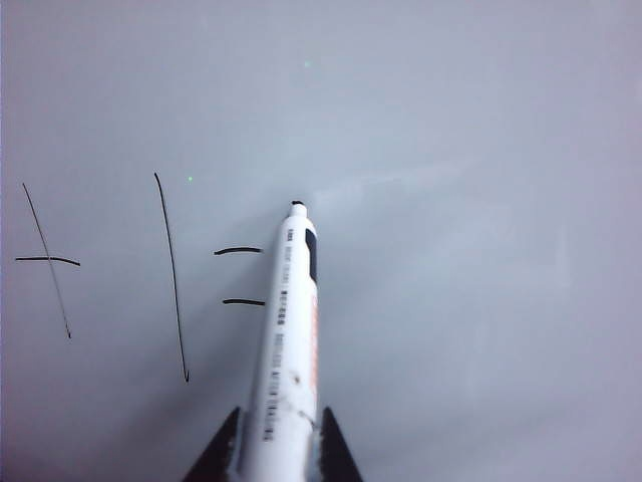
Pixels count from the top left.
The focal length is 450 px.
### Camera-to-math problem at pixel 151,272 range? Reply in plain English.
The math problem at pixel 151,272 sits about 23.9 centimeters away.

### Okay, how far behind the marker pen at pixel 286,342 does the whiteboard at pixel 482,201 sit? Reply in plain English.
I'd say 4.8 centimeters.

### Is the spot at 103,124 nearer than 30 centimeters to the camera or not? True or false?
true

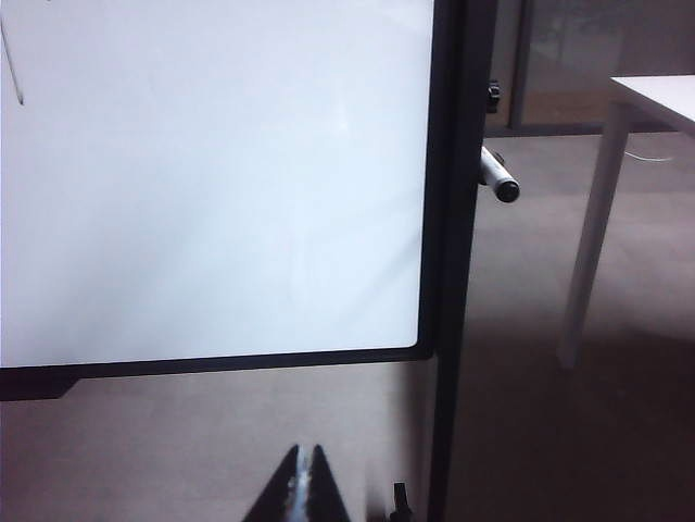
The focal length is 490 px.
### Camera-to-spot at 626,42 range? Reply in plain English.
The spot at 626,42 sits about 278.1 centimeters away.

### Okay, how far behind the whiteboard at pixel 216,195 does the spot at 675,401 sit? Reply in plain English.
I'd say 86.7 centimeters.

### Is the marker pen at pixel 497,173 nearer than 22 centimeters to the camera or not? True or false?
false

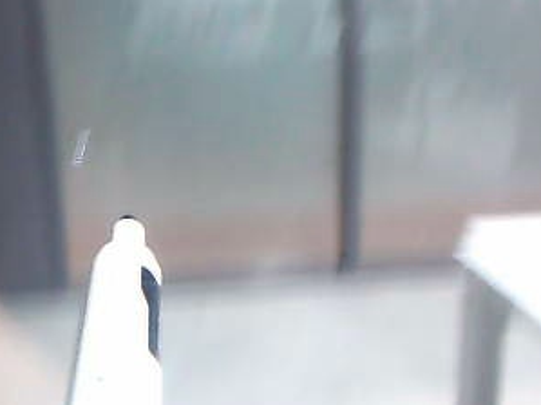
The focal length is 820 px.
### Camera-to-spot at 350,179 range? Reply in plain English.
The spot at 350,179 sits about 293.0 centimeters away.

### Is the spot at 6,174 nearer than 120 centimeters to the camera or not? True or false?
false

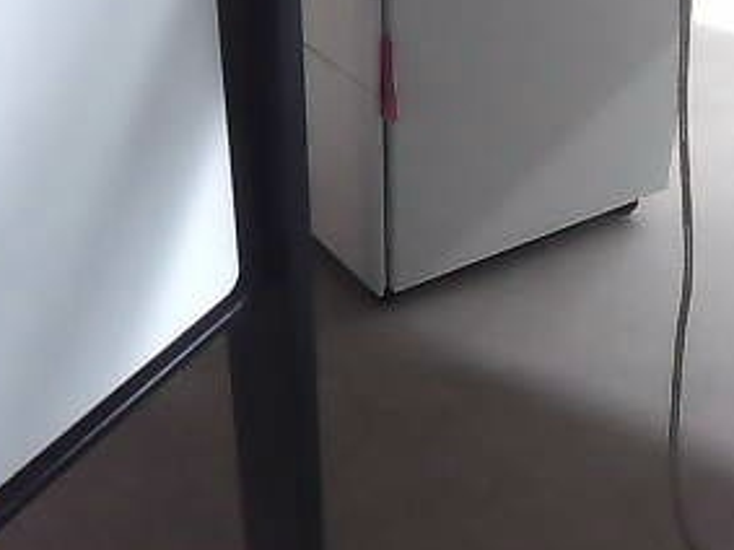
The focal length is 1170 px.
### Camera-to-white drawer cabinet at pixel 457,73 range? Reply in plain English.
The white drawer cabinet at pixel 457,73 sits about 143.4 centimeters away.

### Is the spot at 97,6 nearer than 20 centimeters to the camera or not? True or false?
false

